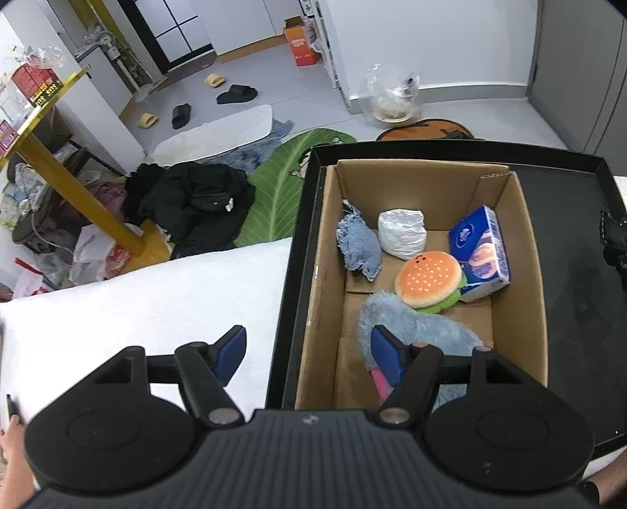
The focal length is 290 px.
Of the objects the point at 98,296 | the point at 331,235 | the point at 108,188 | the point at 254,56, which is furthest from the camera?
the point at 254,56

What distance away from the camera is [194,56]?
7.013 feet

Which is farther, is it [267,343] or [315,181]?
[315,181]

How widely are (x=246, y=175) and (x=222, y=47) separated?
5.112 feet

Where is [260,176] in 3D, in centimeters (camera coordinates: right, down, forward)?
(-18.6, -31.7, 105.7)

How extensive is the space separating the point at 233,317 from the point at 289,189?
29.70 inches

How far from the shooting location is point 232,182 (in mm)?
910

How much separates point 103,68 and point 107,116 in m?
1.181

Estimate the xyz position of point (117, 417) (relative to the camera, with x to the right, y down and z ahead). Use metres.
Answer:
(-0.045, 0.037, 0.050)

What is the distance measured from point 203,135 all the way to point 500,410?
1547mm

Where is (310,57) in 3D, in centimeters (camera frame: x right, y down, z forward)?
(0.9, -118.3, 140.0)

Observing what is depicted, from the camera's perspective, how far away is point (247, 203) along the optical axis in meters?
0.959

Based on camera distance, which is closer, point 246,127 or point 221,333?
point 221,333

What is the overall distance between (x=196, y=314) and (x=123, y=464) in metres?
0.290

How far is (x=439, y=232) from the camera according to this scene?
0.896 ft

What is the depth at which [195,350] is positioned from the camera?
3.67 inches

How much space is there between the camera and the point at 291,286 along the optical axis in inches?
10.92

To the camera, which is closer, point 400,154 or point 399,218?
point 399,218

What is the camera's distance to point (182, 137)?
1.375m

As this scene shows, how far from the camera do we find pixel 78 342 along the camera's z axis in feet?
1.100

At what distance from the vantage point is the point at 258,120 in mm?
1247

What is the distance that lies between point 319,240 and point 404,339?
85mm

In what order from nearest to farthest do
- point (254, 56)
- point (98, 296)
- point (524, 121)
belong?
point (98, 296)
point (524, 121)
point (254, 56)
